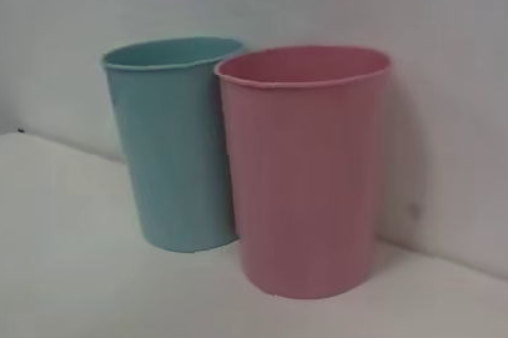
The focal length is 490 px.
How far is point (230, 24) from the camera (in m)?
0.593
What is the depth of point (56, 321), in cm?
50.3
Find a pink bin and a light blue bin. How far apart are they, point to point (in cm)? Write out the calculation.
Pink bin: at (308, 173), depth: about 43.5 cm
Light blue bin: at (180, 149), depth: about 52.7 cm
Difference in the image plane: about 13.2 cm
Depth difference = 52.7 - 43.5 = 9.2 cm
Straight-line distance = sqrt(difference in the image plane^2 + depth difference^2) = sqrt(13.2^2 + 9.2^2) = 16.1 cm
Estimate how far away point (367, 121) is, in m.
0.425
